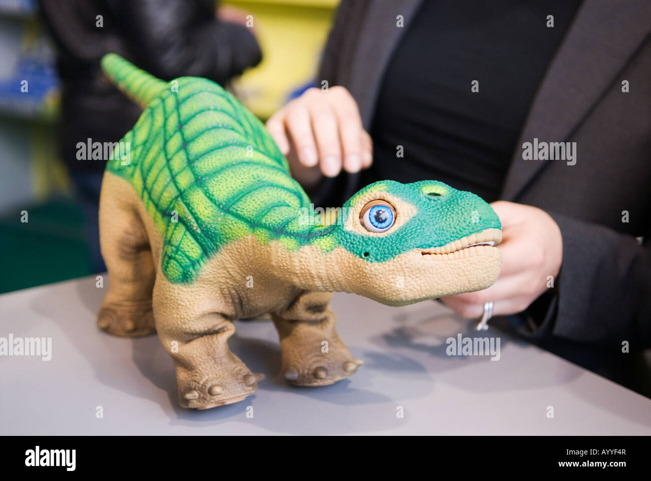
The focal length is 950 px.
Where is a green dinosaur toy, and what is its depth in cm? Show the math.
Pixel: (260, 240)
Edge pixels: (101, 207), (488, 285)
Apparent size = √((488 - 101)² + (285 - 207)²) = 395 px
Actual size ≈ 28.0 cm
Distance = focal length · actual size / apparent size = 950 · 28.0 / 395 = 67.3 cm
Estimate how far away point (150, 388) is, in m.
0.721
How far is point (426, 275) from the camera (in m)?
0.595
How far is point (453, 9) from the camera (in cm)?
95.7
